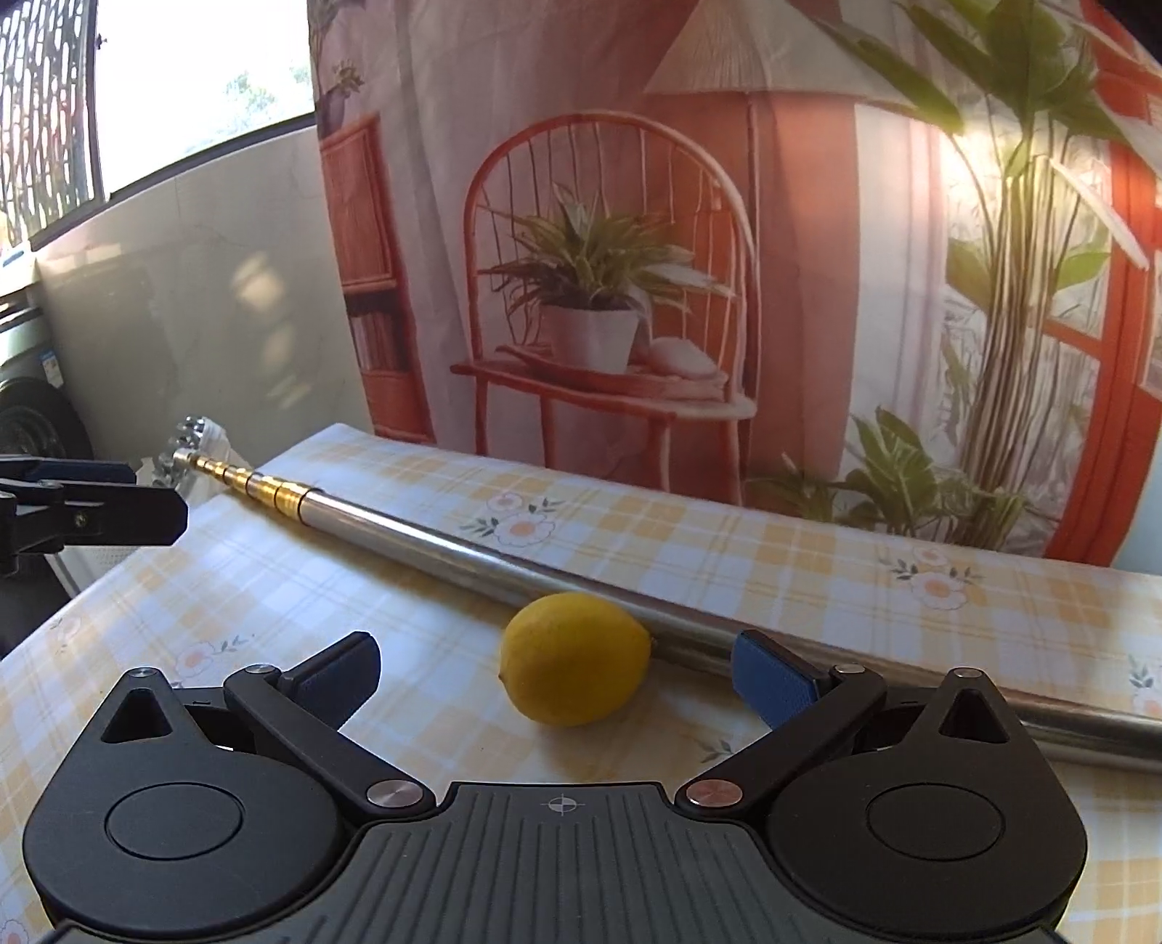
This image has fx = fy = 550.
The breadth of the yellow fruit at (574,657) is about 5.8 cm.
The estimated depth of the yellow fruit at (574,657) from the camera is 20.2 cm.
